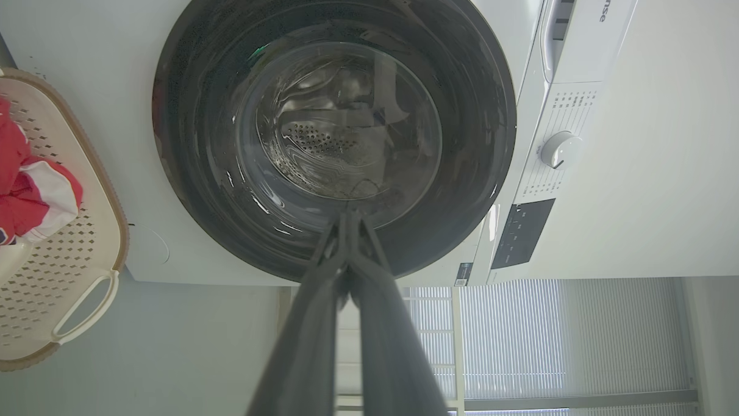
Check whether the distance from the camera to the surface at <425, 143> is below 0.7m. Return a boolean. true
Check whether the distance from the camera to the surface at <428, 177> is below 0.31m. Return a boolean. false
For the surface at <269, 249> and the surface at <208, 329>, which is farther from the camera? the surface at <208, 329>
